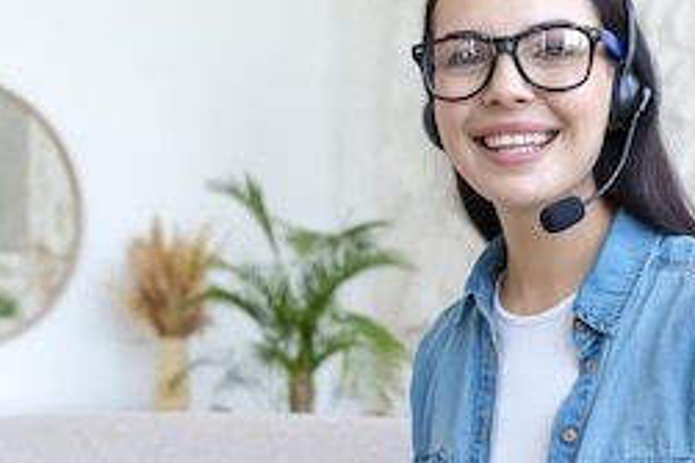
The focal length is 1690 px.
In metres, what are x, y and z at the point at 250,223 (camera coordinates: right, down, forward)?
(-0.35, -0.03, 6.23)

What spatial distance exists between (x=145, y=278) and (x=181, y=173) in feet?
1.69

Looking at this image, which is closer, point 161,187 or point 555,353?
point 555,353

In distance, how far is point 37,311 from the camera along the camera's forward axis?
18.3 ft

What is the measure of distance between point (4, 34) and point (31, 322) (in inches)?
36.7

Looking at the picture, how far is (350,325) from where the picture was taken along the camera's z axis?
5.74 metres

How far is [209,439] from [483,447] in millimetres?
902

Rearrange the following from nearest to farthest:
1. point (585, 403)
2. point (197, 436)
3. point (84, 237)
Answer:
1. point (585, 403)
2. point (197, 436)
3. point (84, 237)

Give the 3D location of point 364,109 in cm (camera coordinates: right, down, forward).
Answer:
(6, -46, 645)

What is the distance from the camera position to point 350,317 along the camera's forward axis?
5519 mm

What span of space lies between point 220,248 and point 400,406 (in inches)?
33.6

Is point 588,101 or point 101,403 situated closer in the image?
point 588,101

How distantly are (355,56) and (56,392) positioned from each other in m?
1.78

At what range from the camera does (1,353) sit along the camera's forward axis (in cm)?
548

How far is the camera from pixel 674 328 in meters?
1.36

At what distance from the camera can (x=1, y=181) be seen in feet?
18.1

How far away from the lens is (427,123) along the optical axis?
1.56m

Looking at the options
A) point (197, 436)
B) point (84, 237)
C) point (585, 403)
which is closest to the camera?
point (585, 403)

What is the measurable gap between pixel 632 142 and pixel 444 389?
30 cm

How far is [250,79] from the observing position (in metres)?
6.30

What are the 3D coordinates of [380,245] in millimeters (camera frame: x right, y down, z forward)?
(125, 52, 6344)

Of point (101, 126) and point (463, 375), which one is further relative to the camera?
point (101, 126)

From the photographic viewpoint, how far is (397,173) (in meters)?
6.31
